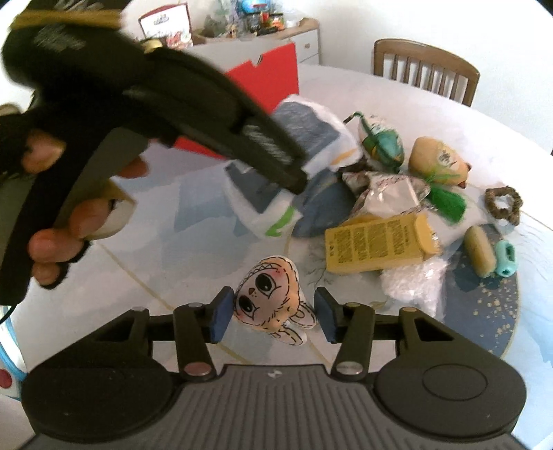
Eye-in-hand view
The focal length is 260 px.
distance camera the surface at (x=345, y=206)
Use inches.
9.9 inches
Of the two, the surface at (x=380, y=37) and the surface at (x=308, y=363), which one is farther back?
the surface at (x=380, y=37)
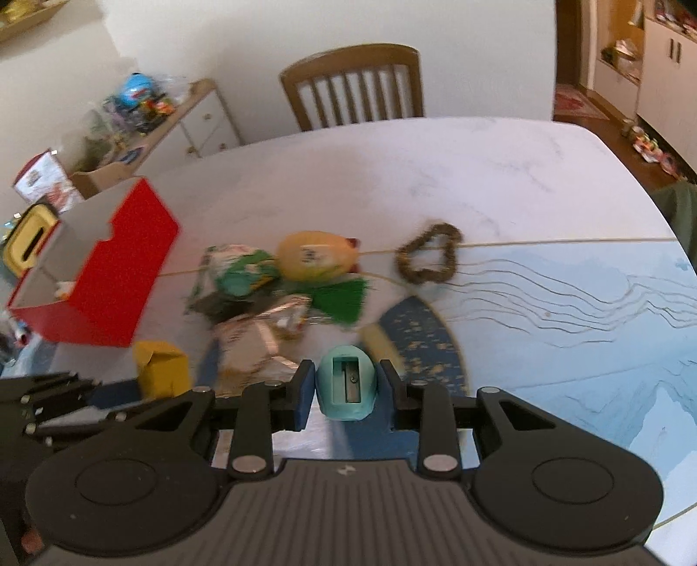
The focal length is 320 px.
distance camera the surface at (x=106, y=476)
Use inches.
1.7 inches
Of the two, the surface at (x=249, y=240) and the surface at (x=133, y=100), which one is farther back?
the surface at (x=133, y=100)
